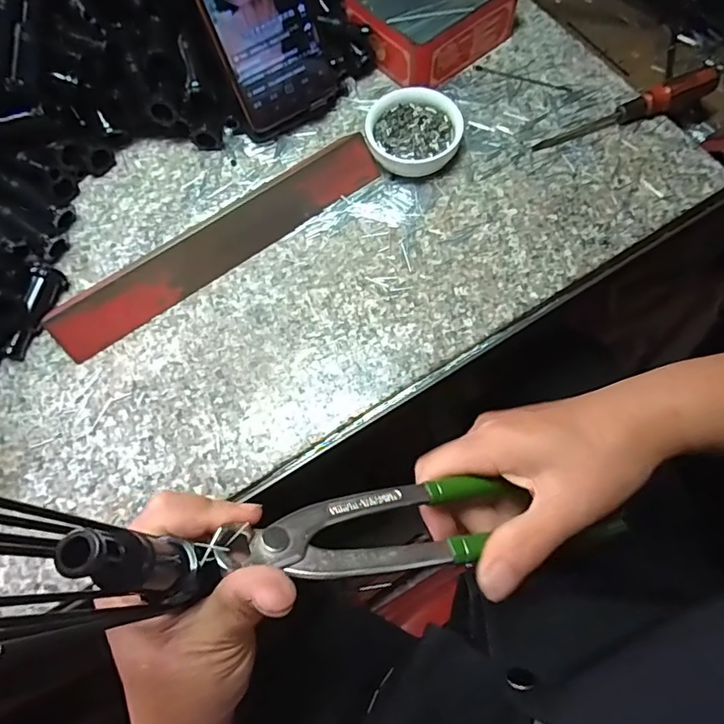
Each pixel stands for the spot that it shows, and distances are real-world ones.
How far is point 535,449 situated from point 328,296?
187 millimetres

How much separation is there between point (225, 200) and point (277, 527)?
0.924 ft

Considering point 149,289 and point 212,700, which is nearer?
point 212,700

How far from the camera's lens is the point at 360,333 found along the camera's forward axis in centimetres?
36.5

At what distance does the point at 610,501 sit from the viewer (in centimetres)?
23.8

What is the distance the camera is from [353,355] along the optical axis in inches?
14.15

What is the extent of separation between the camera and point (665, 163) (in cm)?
40.8

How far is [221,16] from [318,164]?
11.4 cm

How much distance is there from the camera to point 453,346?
35.8 centimetres

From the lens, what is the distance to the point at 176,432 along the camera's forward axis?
345mm

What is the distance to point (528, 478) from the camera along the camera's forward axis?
25.2 cm

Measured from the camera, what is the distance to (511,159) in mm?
418

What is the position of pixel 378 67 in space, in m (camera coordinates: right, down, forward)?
(0.015, -0.255, 0.454)

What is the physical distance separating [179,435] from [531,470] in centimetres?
22.0

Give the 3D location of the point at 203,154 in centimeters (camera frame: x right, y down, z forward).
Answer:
(-12.9, -17.0, 43.1)

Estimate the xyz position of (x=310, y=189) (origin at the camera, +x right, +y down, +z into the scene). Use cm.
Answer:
(-3.8, -12.9, 39.4)

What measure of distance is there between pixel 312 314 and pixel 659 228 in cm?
26.3

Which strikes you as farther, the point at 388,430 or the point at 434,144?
the point at 388,430

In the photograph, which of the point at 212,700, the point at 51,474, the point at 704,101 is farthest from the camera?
the point at 704,101

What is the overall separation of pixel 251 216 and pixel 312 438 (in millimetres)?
167

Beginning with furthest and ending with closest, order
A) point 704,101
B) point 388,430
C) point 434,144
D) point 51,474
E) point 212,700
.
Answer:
point 388,430 > point 704,101 > point 434,144 > point 51,474 > point 212,700

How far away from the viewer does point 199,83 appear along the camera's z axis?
1.317ft

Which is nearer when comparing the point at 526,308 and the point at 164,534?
the point at 164,534
